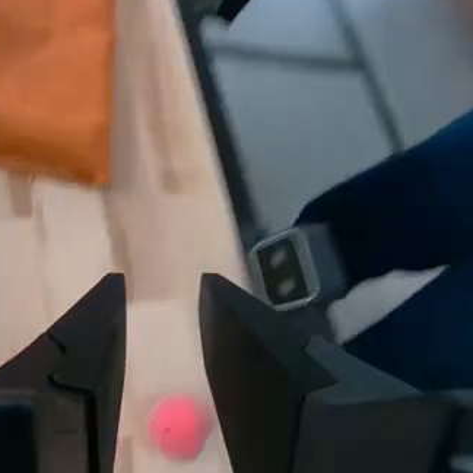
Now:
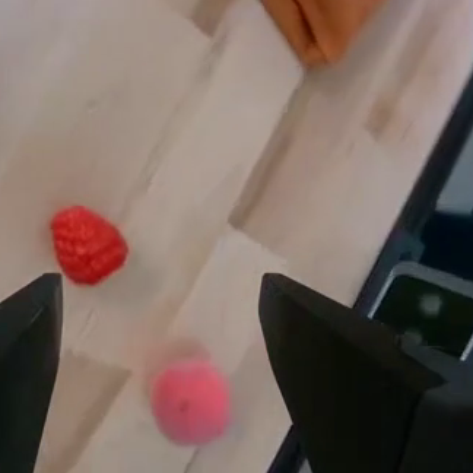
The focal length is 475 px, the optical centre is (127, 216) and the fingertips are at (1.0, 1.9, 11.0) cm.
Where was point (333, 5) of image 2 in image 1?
[84, 155]
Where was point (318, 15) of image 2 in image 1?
[83, 164]
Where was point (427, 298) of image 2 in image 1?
[275, 255]
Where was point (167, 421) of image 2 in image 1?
[165, 445]
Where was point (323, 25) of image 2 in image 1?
[90, 167]
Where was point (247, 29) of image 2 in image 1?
[50, 197]
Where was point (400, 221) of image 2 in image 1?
[239, 223]
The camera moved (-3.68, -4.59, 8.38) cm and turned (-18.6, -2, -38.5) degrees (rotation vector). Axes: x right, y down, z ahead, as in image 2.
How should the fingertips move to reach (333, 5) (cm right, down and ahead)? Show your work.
Same point in image 1: (84, 155)
Lens distortion: small
With the camera's turn undone = (84, 155) rotated by (18.6, 2, 38.5) degrees = (202, -12)
Parallax in x = 202 - 333 = -131 px
Pixels from centre = 202 - 127 = 75 px
Depth = (focal length * move right - pixels from centre * move ahead) / parallax = (475 * (-3.68) - 75 * 8.38) / (-131) = (-1748 - 628.5) / (-131) = -2376.5 / (-131) = 18.1 cm
Right of the camera ~ 8.0 cm
Down from the camera ~ -8.2 cm
From the fingertips = (right, down, depth) - fingertips = (8.0, -8.2, 18.1) - (1.0, 1.9, 11.0) = (7.0, -10.1, 7.1) cm
Would the fingertips close on that exact spot? no
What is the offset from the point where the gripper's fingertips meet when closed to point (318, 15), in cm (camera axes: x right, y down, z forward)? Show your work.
Same point in image 1: (83, 164)
Lens distortion: small
With the camera's turn undone = (83, 164) rotated by (18.6, 2, 38.5) degrees = (195, -4)
Parallax in x = 195 - 318 = -123 px
Pixels from centre = 195 - 127 = 68 px
Depth = (focal length * move right - pixels from centre * move ahead) / parallax = (475 * (-3.68) - 68 * 8.38) / (-123) = (-1748 - 569.84) / (-123) = -2317.84 / (-123) = 18.8 cm
Right of the camera = (x - centre x) * depth / focal length = (318 - 127) * 18.8 / 475 = 7.6 cm
Down from the camera = (y - centre y) * depth / focal length = (15 - 216) * 18.8 / 475 = -8.0 cm
From the fingertips = (right, down, depth) - fingertips = (7.6, -8.0, 18.8) - (1.0, 1.9, 11.0) = (6.6, -9.9, 7.8) cm
Would the fingertips close on that exact spot? no
